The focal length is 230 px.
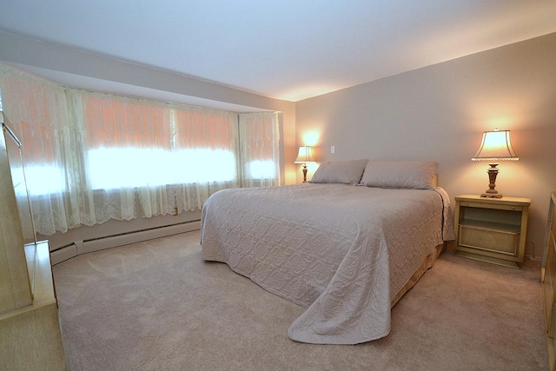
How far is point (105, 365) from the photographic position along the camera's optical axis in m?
1.19

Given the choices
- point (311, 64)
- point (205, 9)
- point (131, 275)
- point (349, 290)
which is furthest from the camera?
point (311, 64)

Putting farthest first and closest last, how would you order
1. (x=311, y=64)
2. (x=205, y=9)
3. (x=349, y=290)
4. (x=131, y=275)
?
(x=311, y=64), (x=131, y=275), (x=205, y=9), (x=349, y=290)

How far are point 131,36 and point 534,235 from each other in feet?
13.9

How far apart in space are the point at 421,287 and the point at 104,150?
364 centimetres

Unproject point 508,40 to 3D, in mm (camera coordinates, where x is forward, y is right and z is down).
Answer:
(2260, 2224, -1399)

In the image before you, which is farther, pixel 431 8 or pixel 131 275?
pixel 131 275

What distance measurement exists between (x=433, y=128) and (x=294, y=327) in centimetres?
279

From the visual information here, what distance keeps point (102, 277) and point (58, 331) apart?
173cm

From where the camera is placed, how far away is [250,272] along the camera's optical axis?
6.70 feet

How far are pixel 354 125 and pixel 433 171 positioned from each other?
136 centimetres

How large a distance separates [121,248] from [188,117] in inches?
79.8

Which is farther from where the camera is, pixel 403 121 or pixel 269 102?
pixel 269 102

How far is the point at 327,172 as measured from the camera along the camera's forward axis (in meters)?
3.29

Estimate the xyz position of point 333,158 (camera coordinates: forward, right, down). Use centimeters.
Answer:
(391, 92, -45)

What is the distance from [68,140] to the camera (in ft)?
8.51

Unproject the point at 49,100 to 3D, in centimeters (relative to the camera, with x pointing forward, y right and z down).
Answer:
(241, -234, -87)

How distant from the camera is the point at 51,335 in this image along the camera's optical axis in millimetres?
719

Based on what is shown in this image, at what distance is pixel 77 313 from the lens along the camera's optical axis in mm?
1625

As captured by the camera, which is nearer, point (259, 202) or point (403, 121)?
point (259, 202)

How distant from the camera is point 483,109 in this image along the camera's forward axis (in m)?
2.52

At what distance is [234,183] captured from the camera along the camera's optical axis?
4207 millimetres

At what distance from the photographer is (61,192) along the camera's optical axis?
97.7 inches
